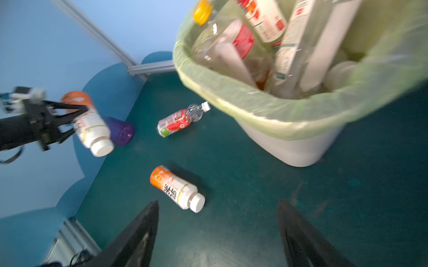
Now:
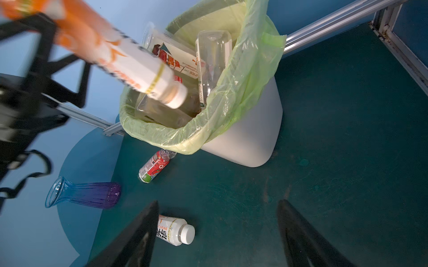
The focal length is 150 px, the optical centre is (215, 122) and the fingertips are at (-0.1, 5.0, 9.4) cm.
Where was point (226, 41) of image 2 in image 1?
[341, 1]
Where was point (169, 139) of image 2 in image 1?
[268, 110]
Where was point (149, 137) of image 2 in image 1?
[225, 95]
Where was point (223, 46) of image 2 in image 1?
[333, 8]
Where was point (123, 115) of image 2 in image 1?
[181, 56]
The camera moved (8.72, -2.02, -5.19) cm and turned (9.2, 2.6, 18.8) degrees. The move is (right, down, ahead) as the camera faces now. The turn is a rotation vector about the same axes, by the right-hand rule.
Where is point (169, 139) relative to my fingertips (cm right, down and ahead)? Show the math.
In image 1: (268, 110)
Lens distortion: small
Corrected for the turn = (268, 110) rotated by (-9.2, -2.6, -18.8) degrees = (258, 119)
Disparity in x = 258 - 169 = 89 px
Pixels from centre = 258 - 215 = 43 px
Depth = (focal length * move right - pixels from centre * move ahead) / disparity = (150 * 8.72 - 43 * (-5.19)) / 89 = (1308 - (-223.17)) / 89 = 1531.17 / 89 = 17.2 cm
Right of the camera: about -5.3 cm
Down from the camera: about 1.8 cm
From the fingertips = (right, down, depth) - fingertips = (-5.3, 1.8, 17.2) - (-0.1, 5.0, 9.4) = (-5.2, -3.2, 7.8) cm
Would the fingertips close on that exact spot? no
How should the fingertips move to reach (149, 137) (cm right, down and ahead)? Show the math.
In image 1: (225, 95)
Lens distortion: small
Corrected for the turn = (225, 95) rotated by (-9.2, -2.6, -18.8) degrees = (213, 118)
Disparity in x = 213 - 149 = 64 px
Pixels from centre = 213 - 215 = -2 px
Depth = (focal length * move right - pixels from centre * move ahead) / disparity = (150 * 8.72 - (-2) * (-5.19)) / 64 = (1308 - 10.38) / 64 = 1297.62 / 64 = 20.3 cm
Right of the camera: about -9.0 cm
Down from the camera: about 1.8 cm
From the fingertips = (right, down, depth) - fingertips = (-9.0, 1.8, 20.3) - (-0.1, 5.0, 9.4) = (-8.9, -3.2, 10.9) cm
Would the fingertips close on that exact spot? no
